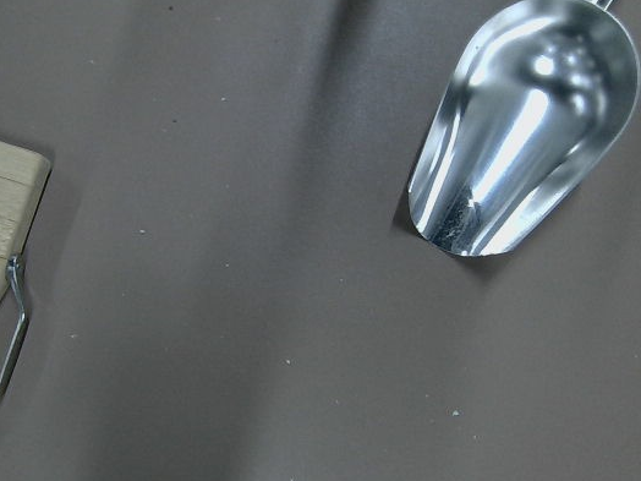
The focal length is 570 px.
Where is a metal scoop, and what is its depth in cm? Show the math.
Position in the image: (520, 125)
Edge pixels: (454, 69), (583, 177)
Size in pixels = √((583 − 454)² + (177 − 69)²) = 168 px
True size ≈ 9.5 cm
Distance from the camera = focal length × true size ÷ size in pixels = 570 × 9.5 ÷ 168 = 32.2 cm
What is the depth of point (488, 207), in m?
0.328
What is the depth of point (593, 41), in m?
0.309
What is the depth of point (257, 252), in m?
0.347
